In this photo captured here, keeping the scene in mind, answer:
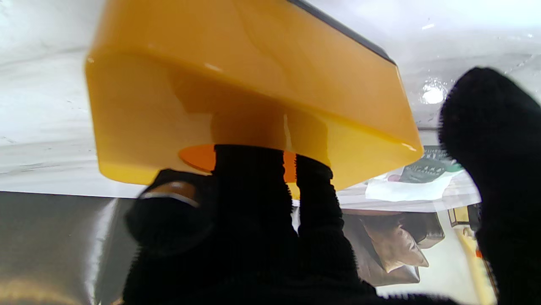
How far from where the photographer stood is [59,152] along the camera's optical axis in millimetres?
258

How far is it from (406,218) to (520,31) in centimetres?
74.3

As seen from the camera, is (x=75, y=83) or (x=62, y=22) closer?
(x=62, y=22)

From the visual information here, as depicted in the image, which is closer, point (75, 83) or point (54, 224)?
point (75, 83)

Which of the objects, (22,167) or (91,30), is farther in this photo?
(22,167)

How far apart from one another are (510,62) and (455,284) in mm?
844

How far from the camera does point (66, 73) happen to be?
0.518ft

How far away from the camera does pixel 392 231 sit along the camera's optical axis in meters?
0.72

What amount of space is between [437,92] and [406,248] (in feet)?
2.21

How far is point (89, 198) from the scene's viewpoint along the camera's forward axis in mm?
418

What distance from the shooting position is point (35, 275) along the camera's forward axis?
0.34 meters

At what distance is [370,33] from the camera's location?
0.476 ft

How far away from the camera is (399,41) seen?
152 millimetres

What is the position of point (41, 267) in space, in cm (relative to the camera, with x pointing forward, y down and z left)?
(34.5, 17.4, 34.8)

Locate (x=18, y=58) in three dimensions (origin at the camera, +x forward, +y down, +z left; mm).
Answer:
(144, -61, 160)

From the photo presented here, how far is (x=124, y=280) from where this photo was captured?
37.7 centimetres

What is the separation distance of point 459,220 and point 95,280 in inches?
42.19
